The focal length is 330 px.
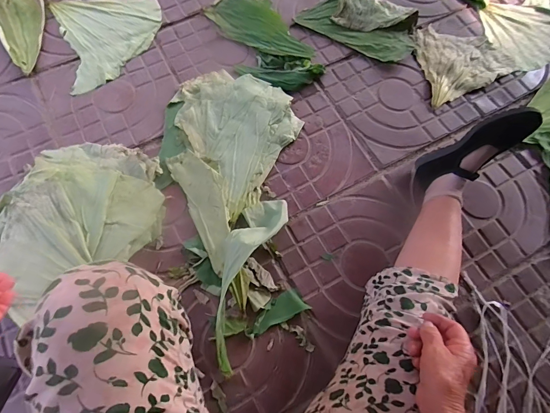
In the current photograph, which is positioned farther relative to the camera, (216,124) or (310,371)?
(216,124)

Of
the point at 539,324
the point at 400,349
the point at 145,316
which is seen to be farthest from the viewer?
the point at 539,324

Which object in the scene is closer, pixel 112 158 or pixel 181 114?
pixel 112 158

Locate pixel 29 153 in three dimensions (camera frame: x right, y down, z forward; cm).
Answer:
(-53.9, -11.7, 70.5)

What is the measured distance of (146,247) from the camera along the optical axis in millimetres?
649

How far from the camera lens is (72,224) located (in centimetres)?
58.2

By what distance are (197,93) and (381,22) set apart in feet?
1.670

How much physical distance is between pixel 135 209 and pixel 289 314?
14.09 inches

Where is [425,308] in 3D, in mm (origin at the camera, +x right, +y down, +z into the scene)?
(220, 150, 492)

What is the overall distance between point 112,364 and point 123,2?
947mm

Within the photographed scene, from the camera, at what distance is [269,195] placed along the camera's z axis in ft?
2.335

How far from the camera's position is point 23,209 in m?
0.576

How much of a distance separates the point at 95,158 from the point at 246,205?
33.5cm

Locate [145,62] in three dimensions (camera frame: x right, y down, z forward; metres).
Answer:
(-0.322, -0.355, 0.806)

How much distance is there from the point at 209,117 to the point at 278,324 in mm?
472

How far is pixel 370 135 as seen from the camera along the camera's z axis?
0.783m

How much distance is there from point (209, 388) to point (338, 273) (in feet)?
1.051

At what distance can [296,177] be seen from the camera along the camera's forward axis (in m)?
0.736

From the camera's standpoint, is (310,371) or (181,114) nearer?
(310,371)

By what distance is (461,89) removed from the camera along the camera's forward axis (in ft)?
2.731

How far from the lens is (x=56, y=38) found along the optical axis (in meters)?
0.812

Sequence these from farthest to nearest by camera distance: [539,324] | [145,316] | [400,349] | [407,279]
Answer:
[539,324], [407,279], [400,349], [145,316]

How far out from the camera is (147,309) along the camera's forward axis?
0.276 meters
